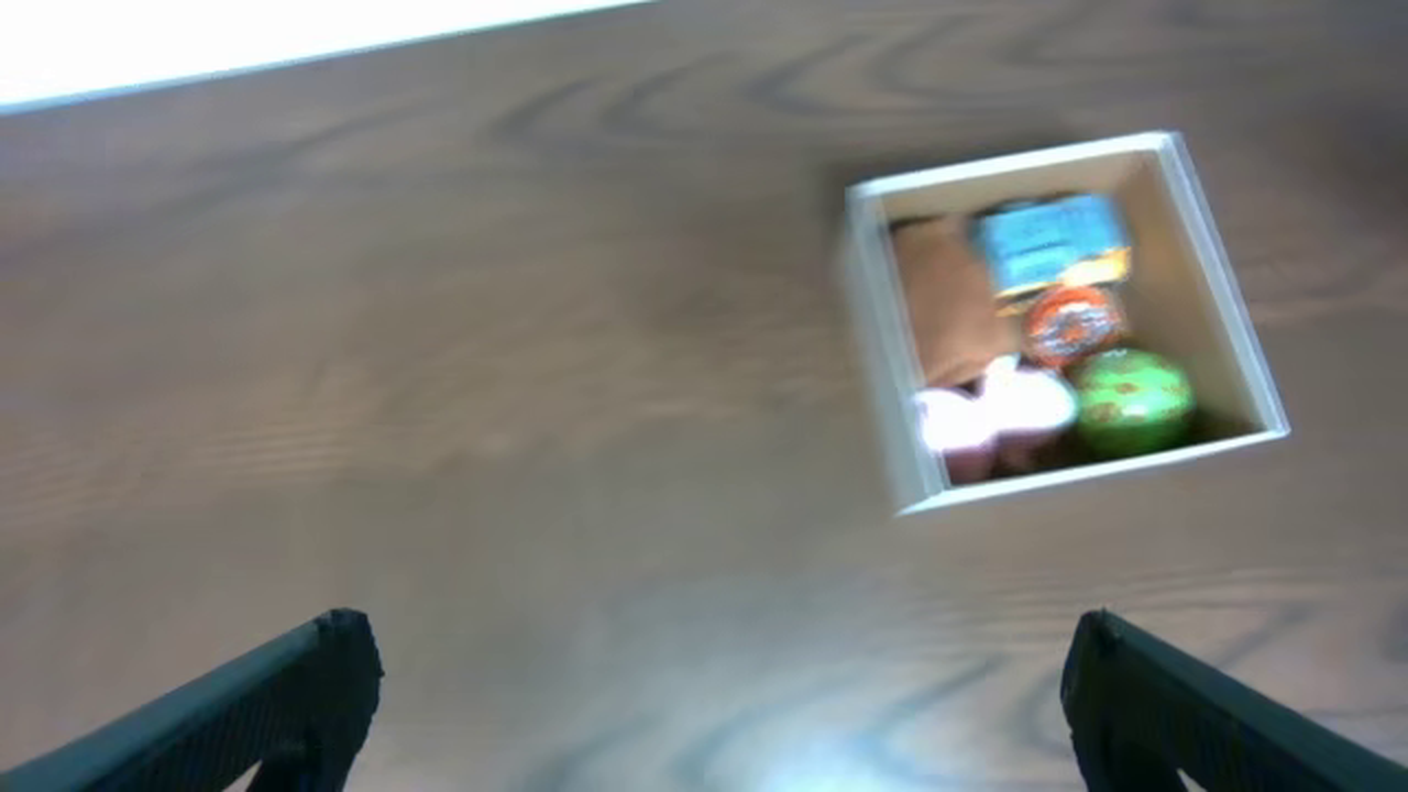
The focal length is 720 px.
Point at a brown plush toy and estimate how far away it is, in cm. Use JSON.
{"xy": [964, 337], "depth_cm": 42.2}
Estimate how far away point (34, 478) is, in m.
0.498
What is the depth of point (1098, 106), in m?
0.540
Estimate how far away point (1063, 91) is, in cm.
54.4
